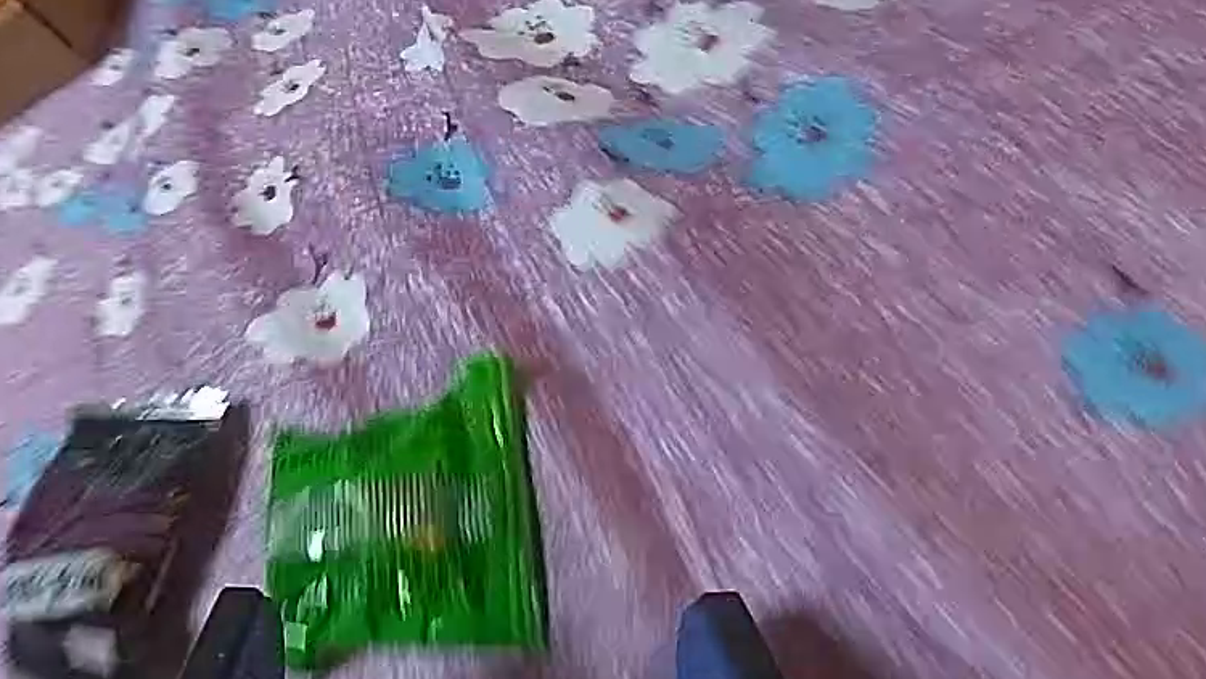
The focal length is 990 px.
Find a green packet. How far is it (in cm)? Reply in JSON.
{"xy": [404, 531], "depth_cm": 15.0}
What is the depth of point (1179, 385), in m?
0.11
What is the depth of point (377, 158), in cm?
20.8
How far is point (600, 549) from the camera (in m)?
0.14
